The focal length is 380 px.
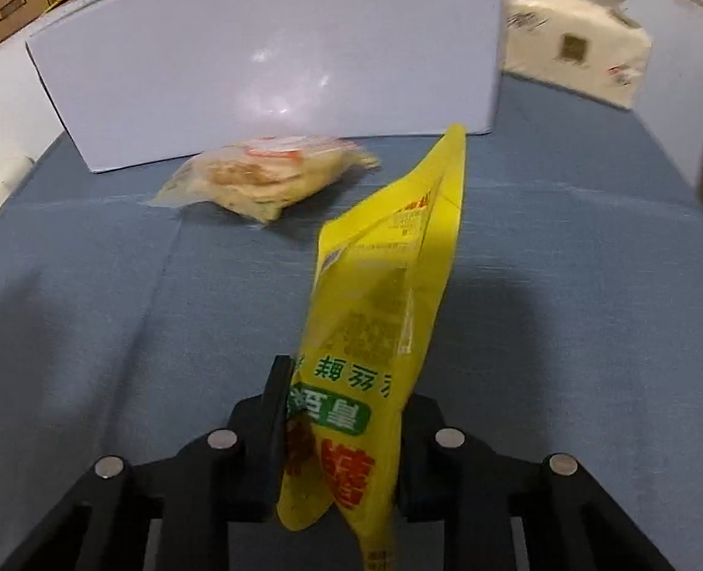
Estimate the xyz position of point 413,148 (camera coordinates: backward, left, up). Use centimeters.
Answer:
(-21.0, -3.7, 8.0)

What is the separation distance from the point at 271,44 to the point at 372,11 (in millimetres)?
55

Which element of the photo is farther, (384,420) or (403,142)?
(403,142)

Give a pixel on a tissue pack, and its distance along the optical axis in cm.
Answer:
[571,42], 21.7 cm

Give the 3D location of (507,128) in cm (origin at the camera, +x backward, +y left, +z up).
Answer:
(-22.0, -10.5, 10.3)

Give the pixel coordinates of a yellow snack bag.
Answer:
[381, 313]

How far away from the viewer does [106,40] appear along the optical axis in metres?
0.145

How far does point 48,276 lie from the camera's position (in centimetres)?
17.4

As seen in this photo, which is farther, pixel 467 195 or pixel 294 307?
pixel 467 195

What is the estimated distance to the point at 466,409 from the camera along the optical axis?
12.7 centimetres

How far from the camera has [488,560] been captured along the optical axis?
46mm

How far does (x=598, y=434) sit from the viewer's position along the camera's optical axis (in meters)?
0.114

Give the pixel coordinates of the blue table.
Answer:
[62,313]

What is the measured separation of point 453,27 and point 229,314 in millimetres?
180

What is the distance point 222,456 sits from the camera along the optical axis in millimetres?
71

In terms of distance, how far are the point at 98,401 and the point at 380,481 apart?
0.128 m

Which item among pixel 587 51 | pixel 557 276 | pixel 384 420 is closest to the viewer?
pixel 384 420

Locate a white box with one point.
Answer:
[276,48]

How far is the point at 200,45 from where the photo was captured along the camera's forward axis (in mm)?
160

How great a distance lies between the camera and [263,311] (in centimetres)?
15.5

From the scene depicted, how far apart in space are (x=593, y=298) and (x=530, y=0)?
0.236m
